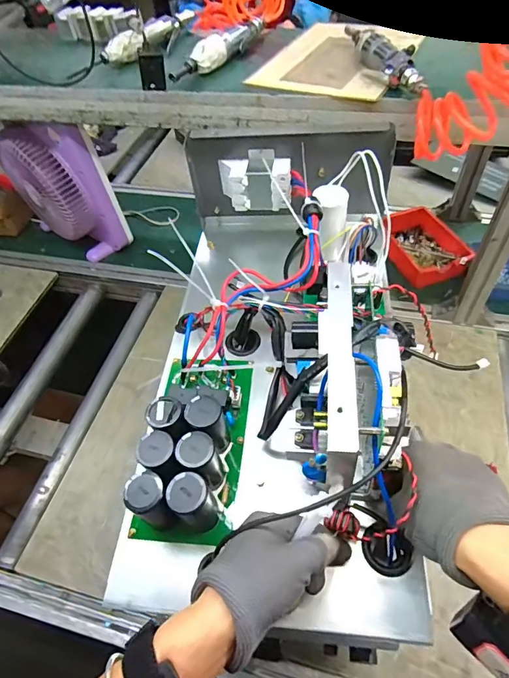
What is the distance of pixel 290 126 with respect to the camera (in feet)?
2.174

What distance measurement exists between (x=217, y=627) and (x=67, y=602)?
18.19 inches

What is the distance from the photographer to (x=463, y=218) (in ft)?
3.370

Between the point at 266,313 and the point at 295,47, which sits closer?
the point at 266,313

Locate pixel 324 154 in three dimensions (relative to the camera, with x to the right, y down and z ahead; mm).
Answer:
(94, -247, 566)

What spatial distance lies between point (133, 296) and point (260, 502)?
78.6cm

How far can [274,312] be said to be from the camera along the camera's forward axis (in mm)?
470

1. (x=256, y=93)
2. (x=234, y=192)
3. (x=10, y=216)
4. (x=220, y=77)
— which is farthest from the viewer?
(x=10, y=216)

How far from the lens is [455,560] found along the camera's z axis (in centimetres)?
26.4

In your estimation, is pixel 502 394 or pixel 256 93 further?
pixel 502 394

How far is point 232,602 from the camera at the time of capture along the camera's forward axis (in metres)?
0.264

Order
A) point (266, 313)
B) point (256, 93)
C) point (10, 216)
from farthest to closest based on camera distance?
1. point (10, 216)
2. point (256, 93)
3. point (266, 313)

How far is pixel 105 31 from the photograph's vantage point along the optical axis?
0.827 meters

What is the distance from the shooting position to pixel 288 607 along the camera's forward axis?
277mm

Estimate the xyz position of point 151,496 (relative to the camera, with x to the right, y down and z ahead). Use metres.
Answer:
(-0.083, 0.126, 0.339)

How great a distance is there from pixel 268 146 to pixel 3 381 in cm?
109.4

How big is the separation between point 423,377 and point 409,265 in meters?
0.245

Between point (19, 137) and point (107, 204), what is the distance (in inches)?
7.91

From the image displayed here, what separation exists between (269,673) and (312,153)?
67.0cm

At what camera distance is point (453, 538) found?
0.871 feet

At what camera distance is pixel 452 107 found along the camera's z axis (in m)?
0.531

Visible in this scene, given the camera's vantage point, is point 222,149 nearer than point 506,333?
Yes

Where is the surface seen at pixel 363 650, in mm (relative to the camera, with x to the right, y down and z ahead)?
(122, 349, 473)
